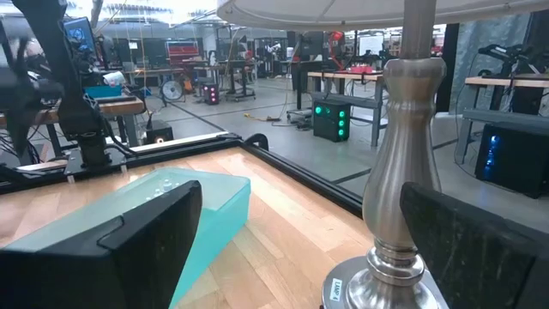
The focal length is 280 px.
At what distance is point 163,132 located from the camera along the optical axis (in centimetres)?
306.5

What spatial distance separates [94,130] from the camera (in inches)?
24.31

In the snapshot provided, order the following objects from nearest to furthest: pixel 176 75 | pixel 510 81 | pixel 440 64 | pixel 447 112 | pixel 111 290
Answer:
pixel 111 290 < pixel 440 64 < pixel 510 81 < pixel 447 112 < pixel 176 75

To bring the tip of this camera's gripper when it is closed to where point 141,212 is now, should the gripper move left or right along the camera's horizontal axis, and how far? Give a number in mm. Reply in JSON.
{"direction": "left", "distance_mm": 48}

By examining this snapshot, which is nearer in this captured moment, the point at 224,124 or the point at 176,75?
the point at 224,124

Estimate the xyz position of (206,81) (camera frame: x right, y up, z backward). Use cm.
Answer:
(-132.2, 143.8, -536.2)

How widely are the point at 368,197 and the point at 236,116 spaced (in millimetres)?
4839

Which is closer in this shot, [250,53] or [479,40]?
[479,40]

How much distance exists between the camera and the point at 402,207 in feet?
0.348

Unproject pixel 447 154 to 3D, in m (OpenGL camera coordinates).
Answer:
(2.083, 0.019, -3.333)

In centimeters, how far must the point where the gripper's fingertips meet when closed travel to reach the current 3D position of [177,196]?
4.6

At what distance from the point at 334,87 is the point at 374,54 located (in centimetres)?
76.8

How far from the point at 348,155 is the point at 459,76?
6.571 feet

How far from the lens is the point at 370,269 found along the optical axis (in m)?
0.247

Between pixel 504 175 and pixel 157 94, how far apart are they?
5145 millimetres

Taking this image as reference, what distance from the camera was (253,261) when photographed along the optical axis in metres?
0.366

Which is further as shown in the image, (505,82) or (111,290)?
(505,82)

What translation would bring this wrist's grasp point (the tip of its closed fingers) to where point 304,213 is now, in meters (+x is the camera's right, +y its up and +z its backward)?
(0.041, -0.079, -0.363)

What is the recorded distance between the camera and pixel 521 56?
2.633 m

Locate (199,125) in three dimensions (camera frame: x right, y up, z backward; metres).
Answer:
(-1.152, 0.456, -4.251)

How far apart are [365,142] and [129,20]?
13.408ft

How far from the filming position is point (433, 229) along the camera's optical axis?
8.6 cm

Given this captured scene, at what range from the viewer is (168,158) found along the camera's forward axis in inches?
29.18

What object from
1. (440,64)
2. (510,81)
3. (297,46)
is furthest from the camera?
(297,46)

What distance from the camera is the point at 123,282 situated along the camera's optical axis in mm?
64

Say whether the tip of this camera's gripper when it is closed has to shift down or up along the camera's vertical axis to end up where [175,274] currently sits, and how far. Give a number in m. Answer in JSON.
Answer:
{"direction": "down", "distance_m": 0.019}

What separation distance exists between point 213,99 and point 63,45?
16.599ft
